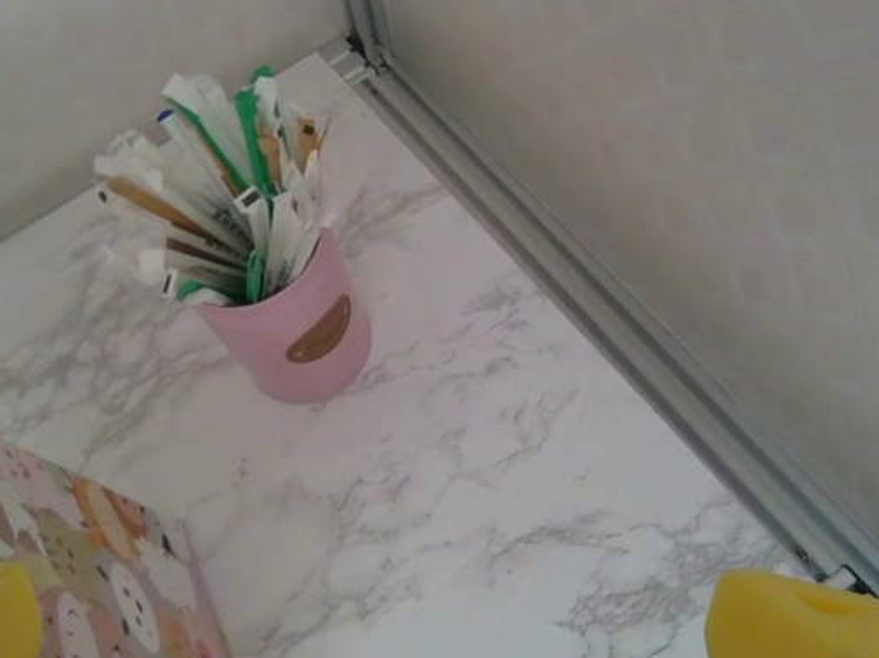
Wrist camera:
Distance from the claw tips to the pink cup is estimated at 35 centimeters.
